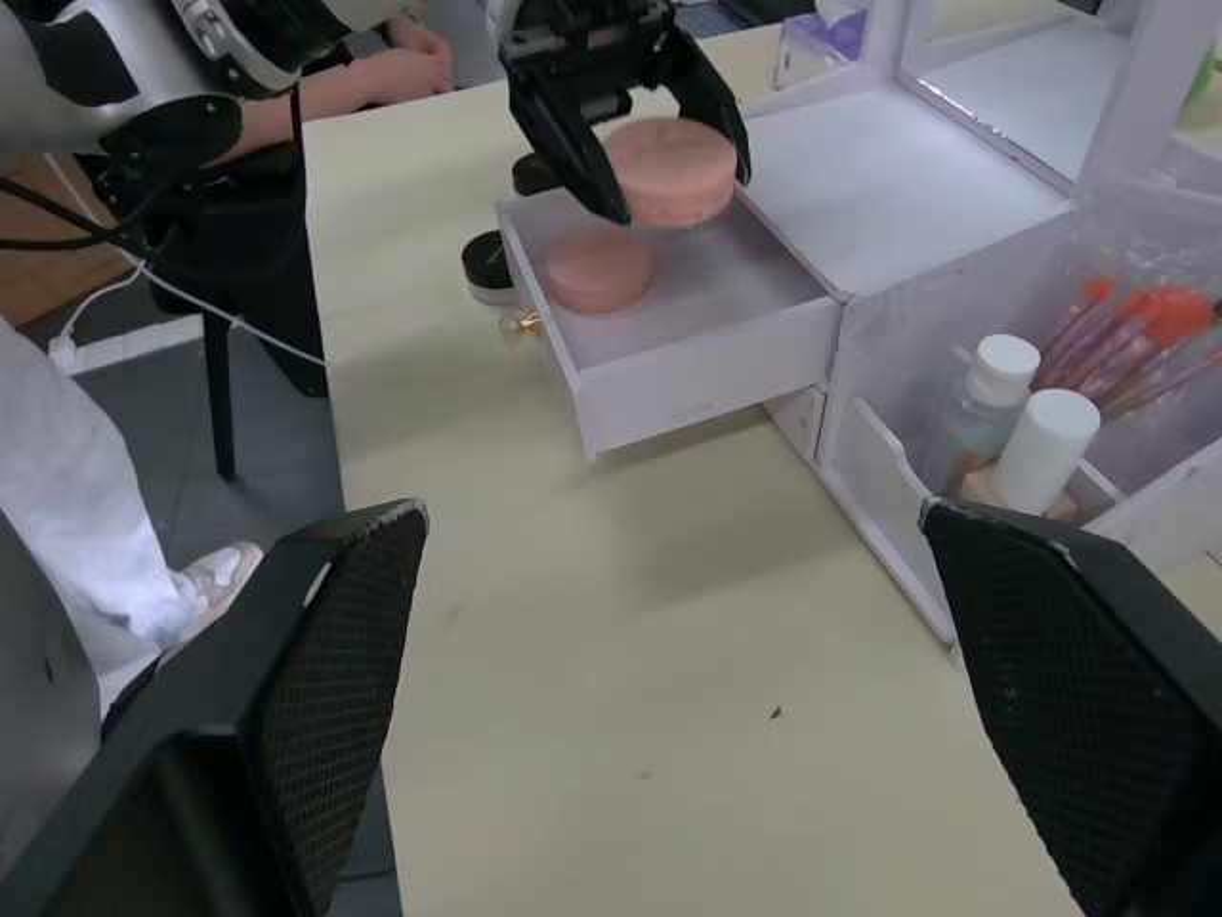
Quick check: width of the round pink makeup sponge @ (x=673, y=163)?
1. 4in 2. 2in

2

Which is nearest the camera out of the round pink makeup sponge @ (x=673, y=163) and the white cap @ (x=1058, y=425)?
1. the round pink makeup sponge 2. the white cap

2

